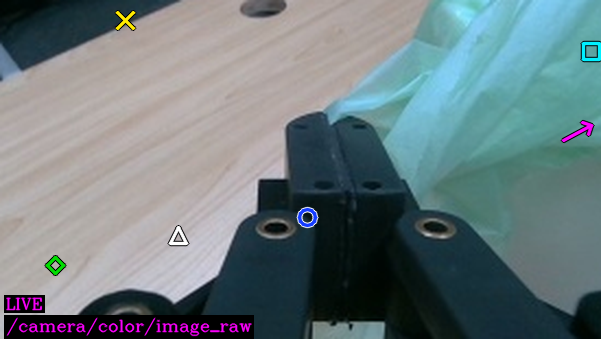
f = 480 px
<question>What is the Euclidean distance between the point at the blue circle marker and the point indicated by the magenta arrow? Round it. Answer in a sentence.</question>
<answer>The distance from the point at the blue circle marker to the point indicated by the magenta arrow is 9cm.</answer>
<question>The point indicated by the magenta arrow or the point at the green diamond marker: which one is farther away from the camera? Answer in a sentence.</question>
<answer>For the point indicated by the magenta arrow versus the point at the green diamond marker, the deeper object is the point at the green diamond marker.</answer>
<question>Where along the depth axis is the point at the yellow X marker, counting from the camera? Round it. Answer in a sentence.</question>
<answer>In this image, the depth of the point at the yellow X marker is roughly 183cm.</answer>
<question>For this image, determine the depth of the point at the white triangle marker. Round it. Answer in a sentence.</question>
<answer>The image puts the point at the white triangle marker at a depth of 29cm.</answer>
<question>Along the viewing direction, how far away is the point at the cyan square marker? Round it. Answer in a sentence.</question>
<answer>The point at the cyan square marker lies at roughly 12cm from the camera.</answer>
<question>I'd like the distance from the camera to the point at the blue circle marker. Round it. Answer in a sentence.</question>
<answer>From the look of it, the point at the blue circle marker is 9cm from the camera.</answer>
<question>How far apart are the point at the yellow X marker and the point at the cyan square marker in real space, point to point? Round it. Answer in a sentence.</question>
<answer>From the point at the yellow X marker to the point at the cyan square marker it is 195cm.</answer>
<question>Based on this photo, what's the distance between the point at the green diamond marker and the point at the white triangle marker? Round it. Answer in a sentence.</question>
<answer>Going straight from the point at the green diamond marker to the point at the white triangle marker covers 7cm.</answer>
